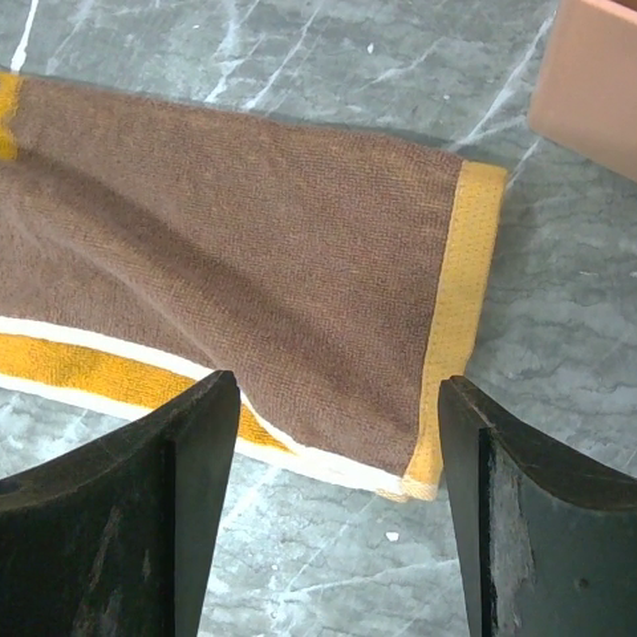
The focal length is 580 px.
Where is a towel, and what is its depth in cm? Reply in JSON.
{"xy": [77, 242], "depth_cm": 21.9}
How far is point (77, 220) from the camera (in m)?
0.218
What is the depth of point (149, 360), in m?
0.224
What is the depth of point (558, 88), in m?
0.158
